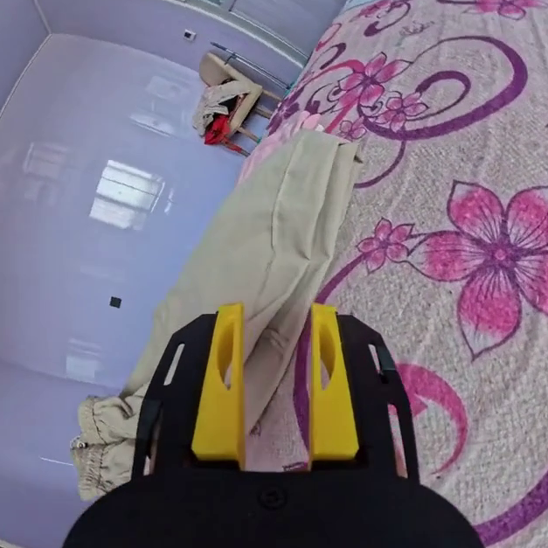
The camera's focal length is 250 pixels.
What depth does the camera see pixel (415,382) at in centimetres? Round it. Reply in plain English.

The range from the camera to pixel (415,382) is 12cm.

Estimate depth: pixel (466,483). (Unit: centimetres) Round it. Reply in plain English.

Pixel (466,483) appears at a camera distance of 7cm.

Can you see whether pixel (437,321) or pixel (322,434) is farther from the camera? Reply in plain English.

Depth comparison of pixel (437,321) and pixel (322,434): the farther is pixel (437,321).

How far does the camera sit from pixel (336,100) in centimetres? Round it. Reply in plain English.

From the lens, pixel (336,100) is about 30cm away.

